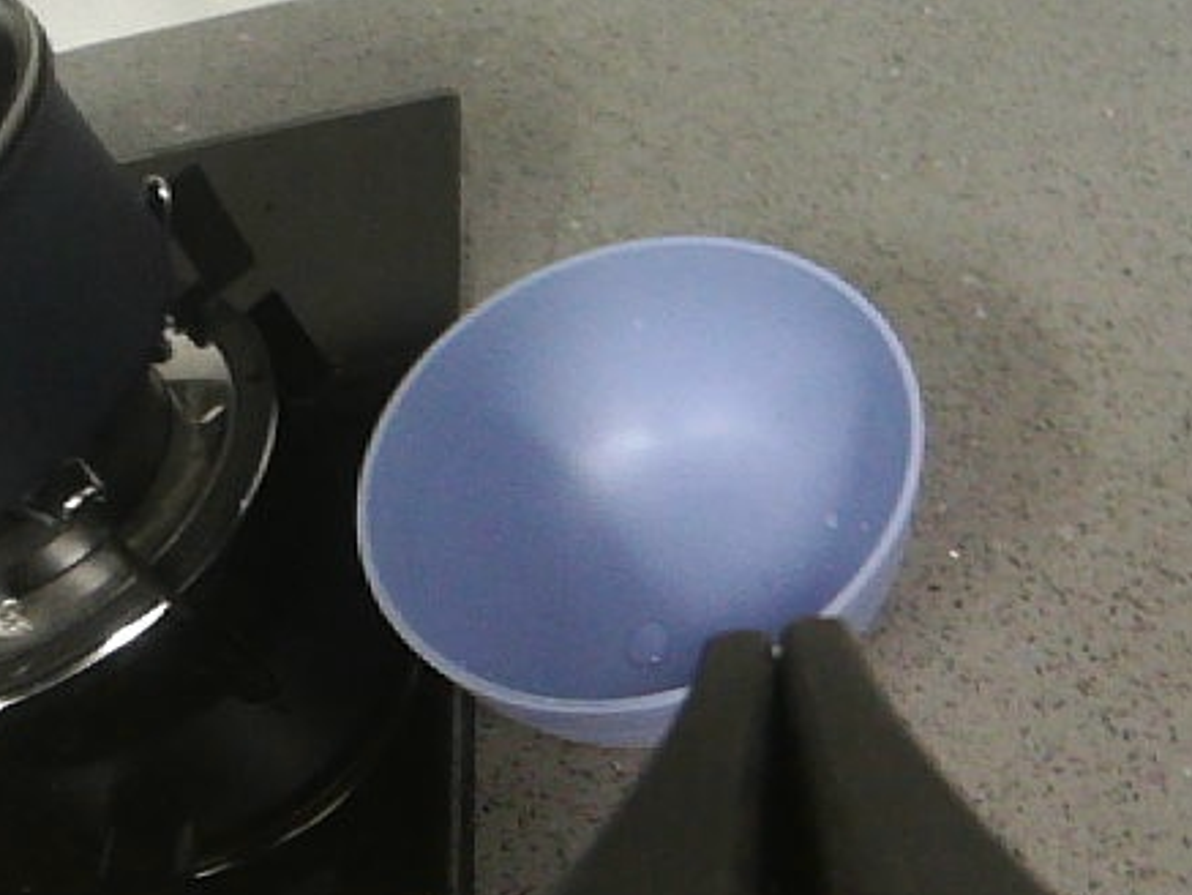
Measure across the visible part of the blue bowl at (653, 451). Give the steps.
Actual size ≈ 14.7 cm
Edges: (389, 616), (899, 343)
Size in the image = √((899 − 389)² + (616 − 343)²) = 578 px
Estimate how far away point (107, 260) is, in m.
0.386
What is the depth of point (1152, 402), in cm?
42.1
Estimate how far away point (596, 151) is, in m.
0.540
